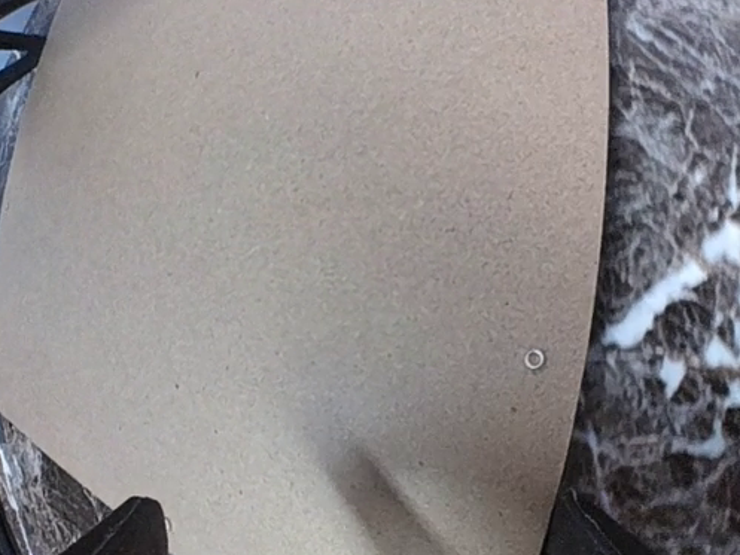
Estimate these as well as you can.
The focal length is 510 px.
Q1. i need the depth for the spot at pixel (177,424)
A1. In this image, the depth of the spot at pixel (177,424) is roughly 15.4cm.

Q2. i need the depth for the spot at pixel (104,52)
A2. In this image, the depth of the spot at pixel (104,52) is roughly 20.6cm.

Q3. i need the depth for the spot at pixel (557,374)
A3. In this image, the depth of the spot at pixel (557,374) is roughly 10.2cm.

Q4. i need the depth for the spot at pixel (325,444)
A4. In this image, the depth of the spot at pixel (325,444) is roughly 12.6cm.

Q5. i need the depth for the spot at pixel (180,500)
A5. In this image, the depth of the spot at pixel (180,500) is roughly 15.1cm.

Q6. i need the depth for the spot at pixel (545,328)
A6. In this image, the depth of the spot at pixel (545,328) is roughly 10.4cm.

